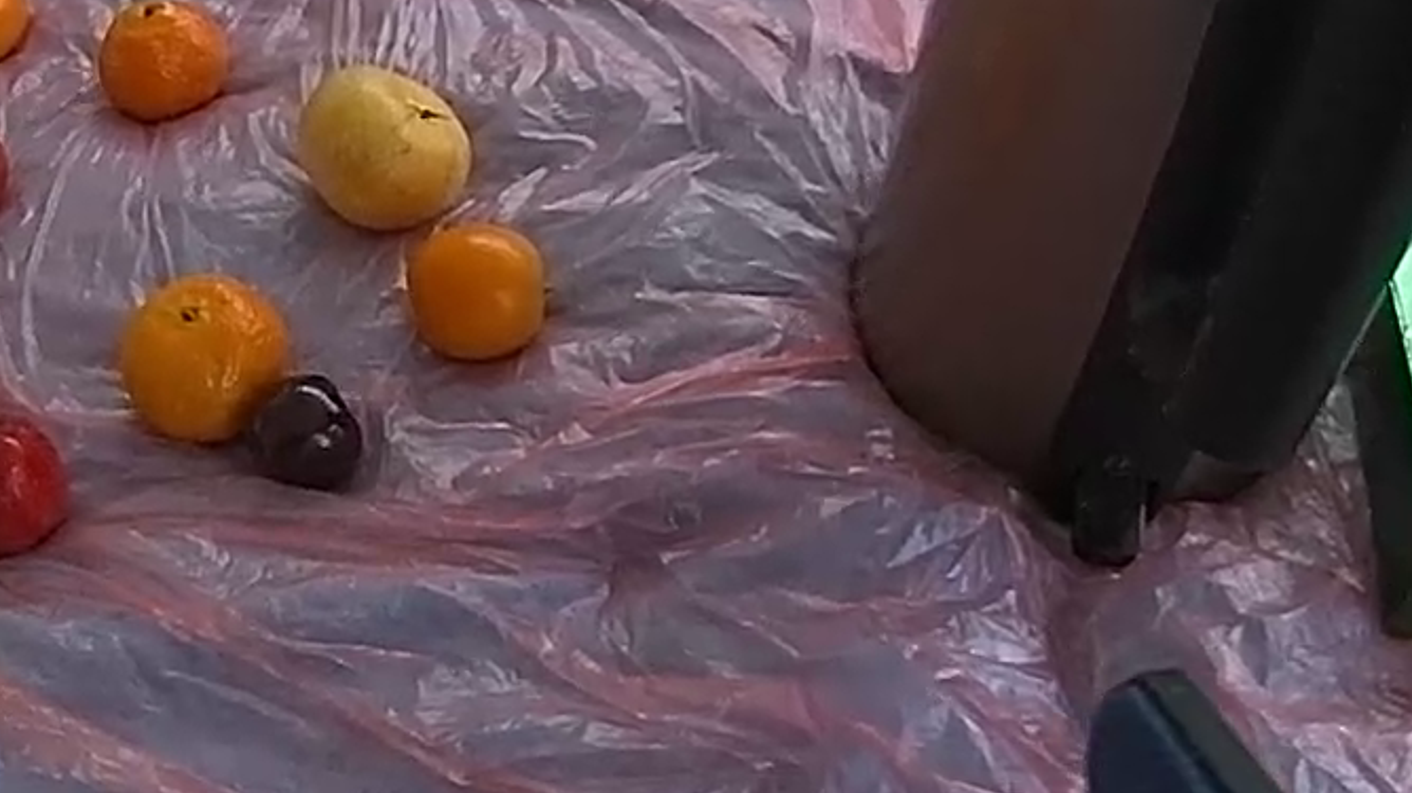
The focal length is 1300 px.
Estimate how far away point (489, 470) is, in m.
0.327
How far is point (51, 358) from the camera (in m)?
0.357
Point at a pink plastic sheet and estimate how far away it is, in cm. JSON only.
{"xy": [656, 665], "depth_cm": 28.5}
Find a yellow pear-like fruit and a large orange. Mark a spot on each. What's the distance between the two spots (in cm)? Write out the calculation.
Yellow pear-like fruit: at (385, 151), depth ~ 37.9 cm
Large orange: at (197, 341), depth ~ 33.4 cm
Difference in the image plane ~ 7.0 cm
Depth difference = 37.9 - 33.4 = 4.5 cm
Distance = sqrt(difference in the image plane**2 + depth difference**2) = sqrt(7.0**2 + 4.5**2) = 8.3 cm
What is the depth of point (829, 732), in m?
0.264
